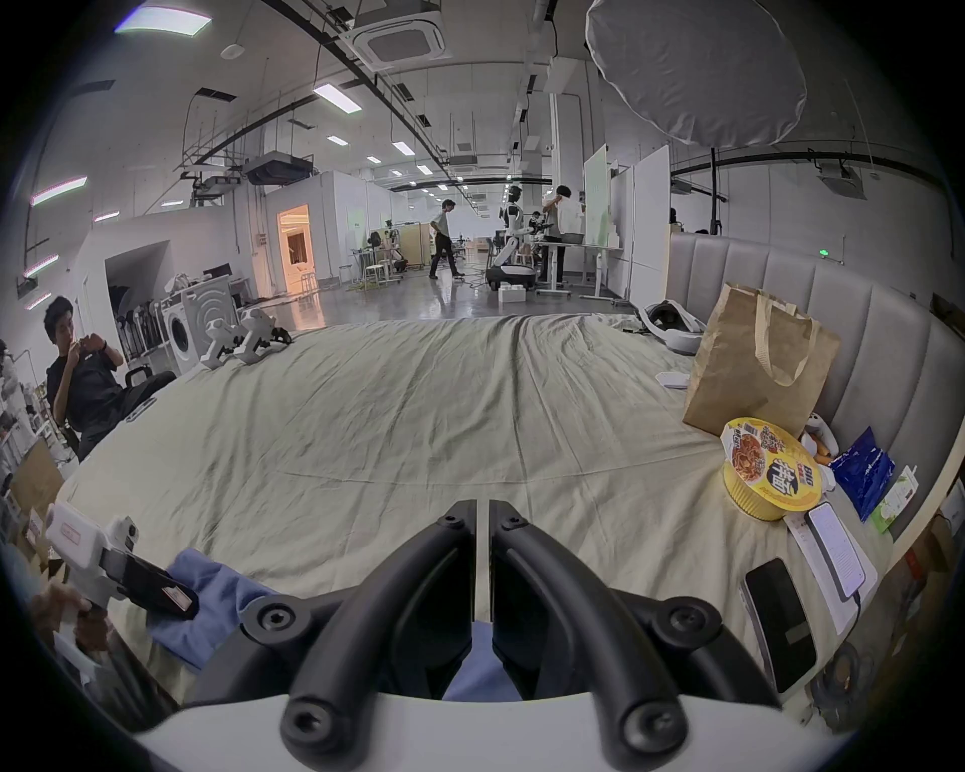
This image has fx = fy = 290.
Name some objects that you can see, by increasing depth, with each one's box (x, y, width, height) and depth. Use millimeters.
1. white vr headset: [640, 300, 66, 55], 661 mm
2. white board: [628, 145, 42, 164], 2429 mm
3. white board: [584, 144, 26, 102], 3091 mm
4. white board: [347, 208, 20, 41], 6168 mm

